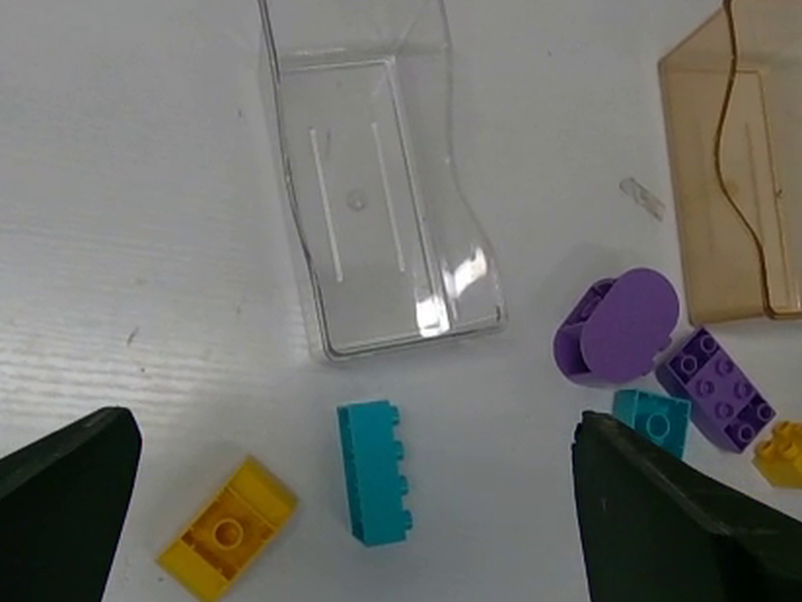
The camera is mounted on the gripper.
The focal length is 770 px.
If the yellow plastic brick seen at (246, 513) is to end up where the long teal plastic brick seen at (380, 521) is now, must it go right or left in the camera view? Return JSON. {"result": "right"}
Slicing the image top to bottom at a point between the long teal plastic brick seen at (380, 521) and the yellow plastic brick seen at (246, 513), would the long teal plastic brick seen at (380, 521) be in the right or left half? Return JSON. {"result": "right"}
